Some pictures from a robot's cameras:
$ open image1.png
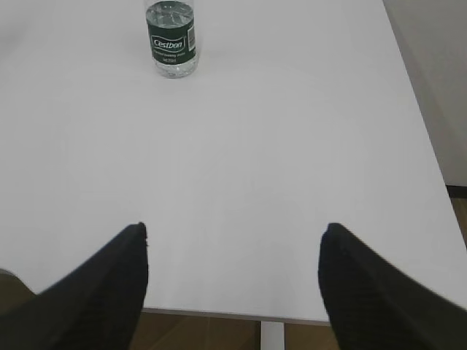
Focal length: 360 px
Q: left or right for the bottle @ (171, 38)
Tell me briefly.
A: Left, as far as I can tell.
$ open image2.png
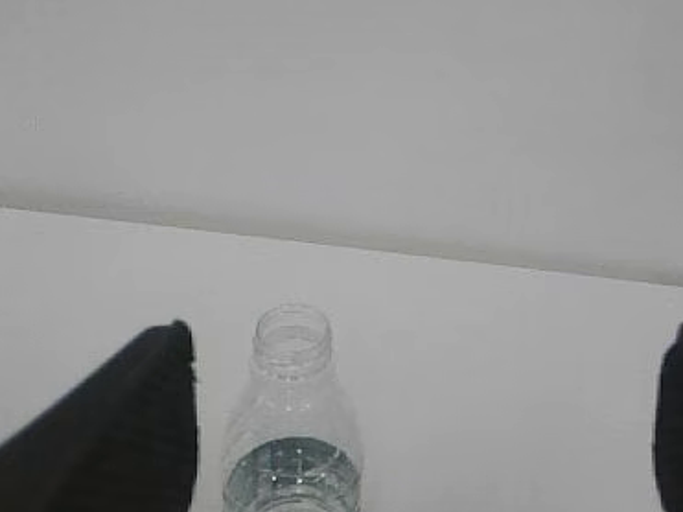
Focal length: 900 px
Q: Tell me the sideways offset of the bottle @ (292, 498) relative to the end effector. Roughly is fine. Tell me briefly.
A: I'd say 49 mm left.
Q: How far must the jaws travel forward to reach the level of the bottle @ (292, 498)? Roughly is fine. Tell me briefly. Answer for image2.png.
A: The bottle @ (292, 498) is 173 mm ahead.
